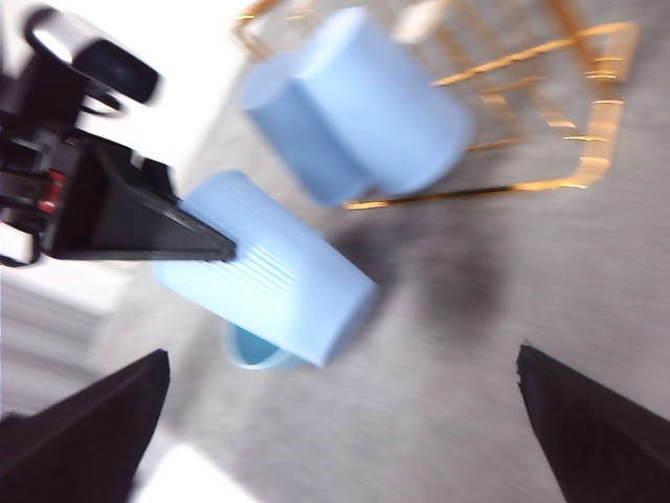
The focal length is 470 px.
<question>Say the depth of the cup located at 272,283.
a: 3.0 in
b: 17.2 in
c: 5.3 in
d: 9.6 in</question>
<answer>d</answer>
<question>Range to the spot at pixel 551,220?
a: 21.0 in
b: 6.2 in
c: 3.4 in
d: 11.4 in</question>
<answer>d</answer>
<question>The spot at pixel 369,258 is it farther from camera than the spot at pixel 127,219?
a: Yes
b: No</question>
<answer>a</answer>
<question>Between the spot at pixel 73,216 and the spot at pixel 607,21, which is further from where the shot was taken?
a: the spot at pixel 607,21
b: the spot at pixel 73,216</question>
<answer>a</answer>
<question>What's the camera depth reading for the spot at pixel 93,198?
a: 8.7 in
b: 5.6 in
c: 13.5 in</question>
<answer>a</answer>
<question>Check whether the distance from the camera to the spot at pixel 543,154 is below 20 in.
a: Yes
b: No</question>
<answer>a</answer>
